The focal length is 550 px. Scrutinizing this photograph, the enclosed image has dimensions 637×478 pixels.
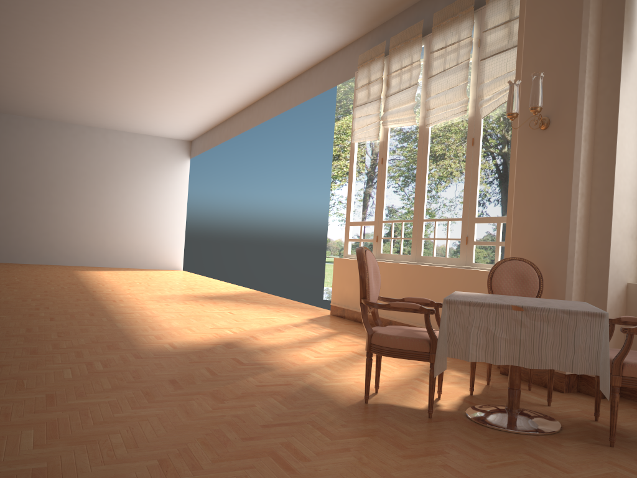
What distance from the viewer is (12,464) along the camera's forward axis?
209 cm

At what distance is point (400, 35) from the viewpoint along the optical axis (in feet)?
22.3

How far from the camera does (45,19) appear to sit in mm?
8082

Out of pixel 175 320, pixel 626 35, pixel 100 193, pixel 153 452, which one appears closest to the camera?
pixel 153 452

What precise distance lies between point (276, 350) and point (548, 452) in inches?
102

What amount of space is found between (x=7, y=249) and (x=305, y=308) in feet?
34.5

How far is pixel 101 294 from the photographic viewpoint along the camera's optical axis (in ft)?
27.6

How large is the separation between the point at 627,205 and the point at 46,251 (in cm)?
1503

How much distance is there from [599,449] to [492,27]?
4.10 meters

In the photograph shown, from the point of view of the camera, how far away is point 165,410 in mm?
2881

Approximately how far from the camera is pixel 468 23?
570 cm

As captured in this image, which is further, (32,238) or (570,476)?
(32,238)

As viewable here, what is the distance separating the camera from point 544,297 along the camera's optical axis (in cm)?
406

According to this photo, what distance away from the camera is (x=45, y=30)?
853 cm

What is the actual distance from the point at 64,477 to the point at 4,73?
444 inches

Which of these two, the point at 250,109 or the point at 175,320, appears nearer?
the point at 175,320

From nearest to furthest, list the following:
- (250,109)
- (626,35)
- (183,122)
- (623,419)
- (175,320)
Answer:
1. (623,419)
2. (626,35)
3. (175,320)
4. (250,109)
5. (183,122)

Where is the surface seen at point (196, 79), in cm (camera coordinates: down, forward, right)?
(-318, 1055, -234)

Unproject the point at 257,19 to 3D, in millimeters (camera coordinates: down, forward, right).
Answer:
(-3109, 7588, -834)

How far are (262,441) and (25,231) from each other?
583 inches

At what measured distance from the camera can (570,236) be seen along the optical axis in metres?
3.90

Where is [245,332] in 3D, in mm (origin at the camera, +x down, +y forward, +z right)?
(888, 5636, -747)

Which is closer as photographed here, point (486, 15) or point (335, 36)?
point (486, 15)
